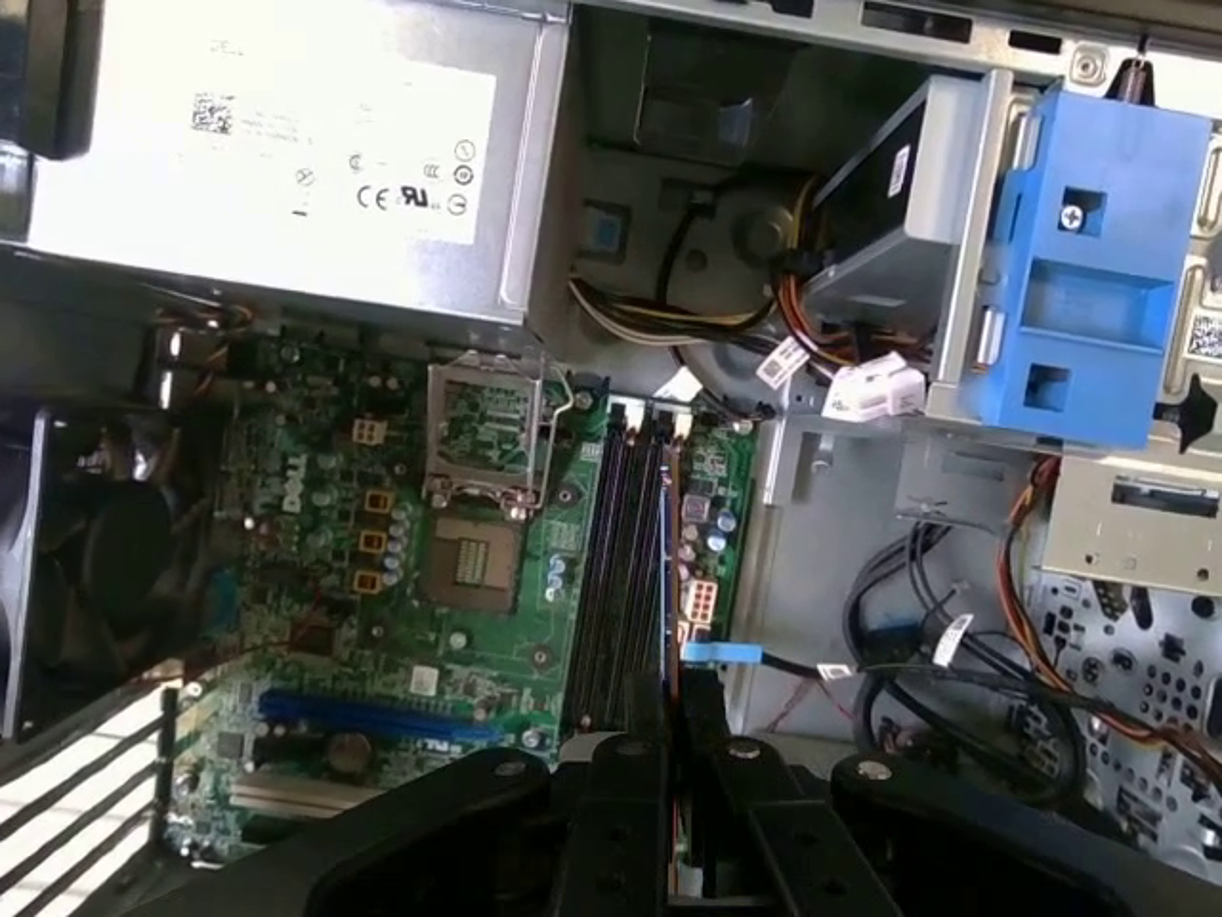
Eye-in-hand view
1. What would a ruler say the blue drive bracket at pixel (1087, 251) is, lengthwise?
Approx. 0.082 m.
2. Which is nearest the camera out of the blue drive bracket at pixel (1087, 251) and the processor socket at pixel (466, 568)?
The blue drive bracket.
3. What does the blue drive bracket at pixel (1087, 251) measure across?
Approx. 0.045 m.
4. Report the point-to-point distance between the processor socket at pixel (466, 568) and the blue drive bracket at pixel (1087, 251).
Approx. 0.261 m.
